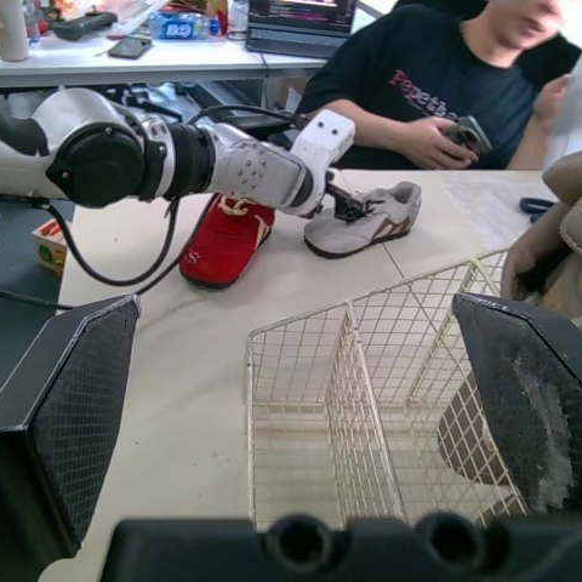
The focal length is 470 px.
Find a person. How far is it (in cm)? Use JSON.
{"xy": [450, 90], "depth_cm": 91.3}
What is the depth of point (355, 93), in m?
0.954
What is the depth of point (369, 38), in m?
0.929
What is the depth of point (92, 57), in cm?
114.0
